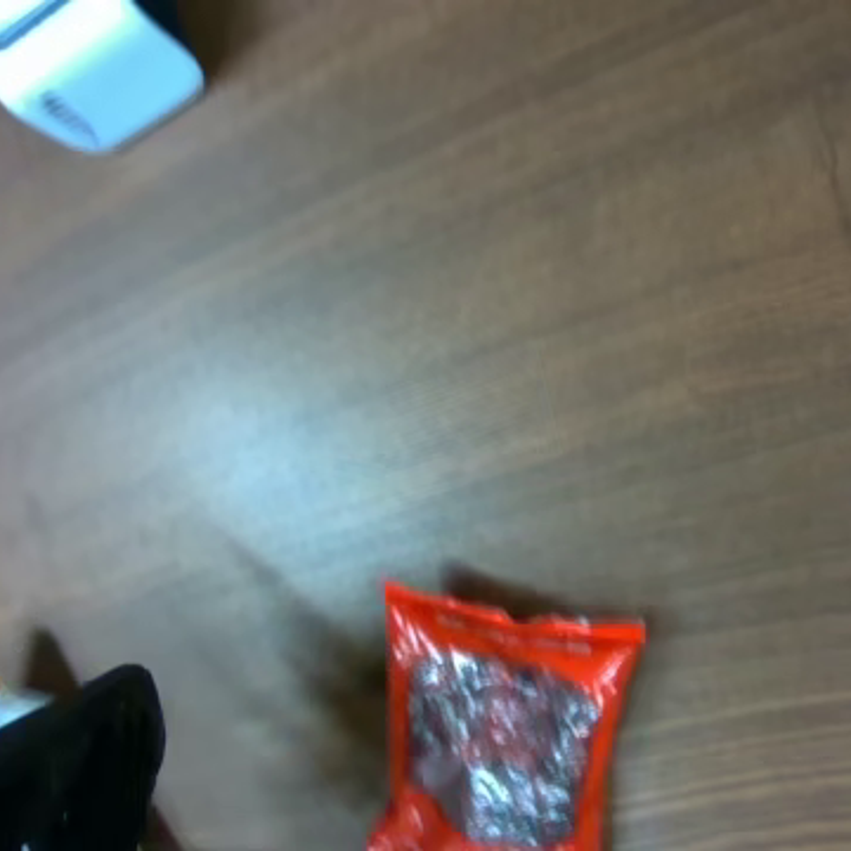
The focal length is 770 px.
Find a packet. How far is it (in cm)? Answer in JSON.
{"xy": [507, 686], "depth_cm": 31.3}
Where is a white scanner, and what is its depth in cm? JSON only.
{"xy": [88, 67], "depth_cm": 35.7}
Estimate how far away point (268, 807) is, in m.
0.374
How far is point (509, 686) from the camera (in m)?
0.313
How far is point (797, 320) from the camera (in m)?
0.300
